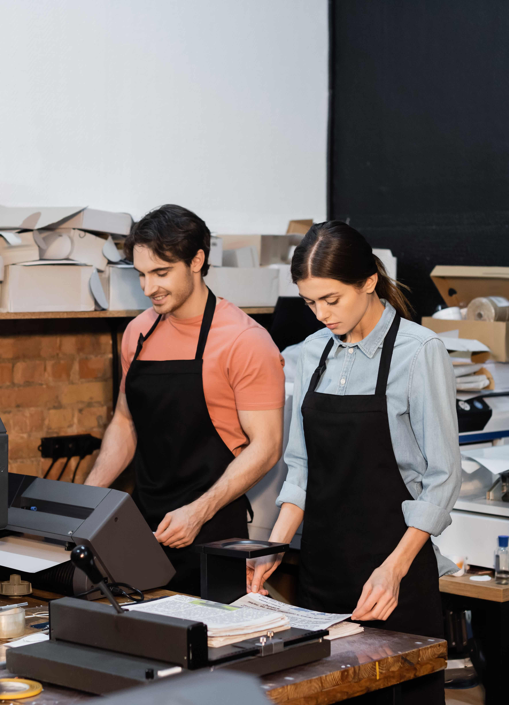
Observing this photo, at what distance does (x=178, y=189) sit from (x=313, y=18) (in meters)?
1.25

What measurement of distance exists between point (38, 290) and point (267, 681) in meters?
1.67

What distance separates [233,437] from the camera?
2.33 m

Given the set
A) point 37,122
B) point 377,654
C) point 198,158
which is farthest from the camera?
point 198,158

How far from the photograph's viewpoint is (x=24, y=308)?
8.50 ft

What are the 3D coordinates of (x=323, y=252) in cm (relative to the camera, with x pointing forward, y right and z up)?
(179, 15, 22)

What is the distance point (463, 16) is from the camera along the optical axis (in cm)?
363

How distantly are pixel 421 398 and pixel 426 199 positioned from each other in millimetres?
2276

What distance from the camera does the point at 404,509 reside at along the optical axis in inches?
69.4

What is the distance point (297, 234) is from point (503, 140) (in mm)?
969

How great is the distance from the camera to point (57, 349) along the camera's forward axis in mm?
3084

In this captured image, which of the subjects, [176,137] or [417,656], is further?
[176,137]

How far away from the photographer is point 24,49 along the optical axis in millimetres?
2883

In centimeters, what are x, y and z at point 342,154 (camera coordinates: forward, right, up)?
(410, 43, 98)

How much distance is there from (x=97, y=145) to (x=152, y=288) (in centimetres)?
107

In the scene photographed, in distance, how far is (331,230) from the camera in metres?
1.83

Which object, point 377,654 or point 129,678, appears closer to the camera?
point 129,678

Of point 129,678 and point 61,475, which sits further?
point 61,475

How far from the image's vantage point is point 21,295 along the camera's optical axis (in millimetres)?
2580

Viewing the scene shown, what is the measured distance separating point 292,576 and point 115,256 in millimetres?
1267

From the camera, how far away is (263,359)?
2281mm

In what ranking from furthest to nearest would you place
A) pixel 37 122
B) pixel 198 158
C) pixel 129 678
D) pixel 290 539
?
1. pixel 198 158
2. pixel 37 122
3. pixel 290 539
4. pixel 129 678

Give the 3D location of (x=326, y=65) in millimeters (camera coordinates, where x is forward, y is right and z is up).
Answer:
(4098, 356, 1420)
